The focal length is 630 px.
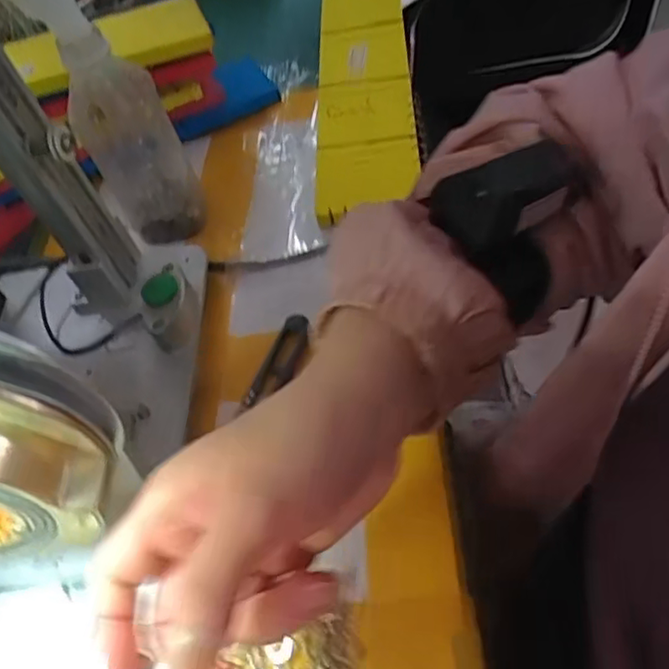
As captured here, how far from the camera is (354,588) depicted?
12.61 inches

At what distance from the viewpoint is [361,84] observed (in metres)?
0.524

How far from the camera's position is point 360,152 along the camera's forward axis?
488mm

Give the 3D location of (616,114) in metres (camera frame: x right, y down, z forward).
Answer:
(0.121, -0.095, 0.270)

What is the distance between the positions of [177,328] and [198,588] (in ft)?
0.729

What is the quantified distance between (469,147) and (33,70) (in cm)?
37.0

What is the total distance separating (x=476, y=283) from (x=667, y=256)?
0.077 metres

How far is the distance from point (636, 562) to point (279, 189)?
346 millimetres

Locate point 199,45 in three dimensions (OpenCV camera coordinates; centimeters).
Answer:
(-10.5, -22.3, 48.1)

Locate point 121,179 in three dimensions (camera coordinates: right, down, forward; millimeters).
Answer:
(-154, -112, 453)

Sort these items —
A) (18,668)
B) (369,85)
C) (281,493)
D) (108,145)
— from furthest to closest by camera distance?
1. (369,85)
2. (108,145)
3. (18,668)
4. (281,493)

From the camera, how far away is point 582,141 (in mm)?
279

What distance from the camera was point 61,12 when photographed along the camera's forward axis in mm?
374

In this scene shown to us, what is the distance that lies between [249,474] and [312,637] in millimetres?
150

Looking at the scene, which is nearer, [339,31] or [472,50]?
[339,31]

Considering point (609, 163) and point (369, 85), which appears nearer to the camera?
point (609, 163)

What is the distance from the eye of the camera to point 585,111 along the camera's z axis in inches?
11.15

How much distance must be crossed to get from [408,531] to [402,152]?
282mm

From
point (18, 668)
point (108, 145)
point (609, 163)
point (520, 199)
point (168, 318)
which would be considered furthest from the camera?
point (108, 145)

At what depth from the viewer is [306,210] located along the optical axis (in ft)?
1.548

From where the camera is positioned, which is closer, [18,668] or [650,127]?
[650,127]

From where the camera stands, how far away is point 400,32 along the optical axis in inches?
21.43

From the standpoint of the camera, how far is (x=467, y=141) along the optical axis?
30.6cm
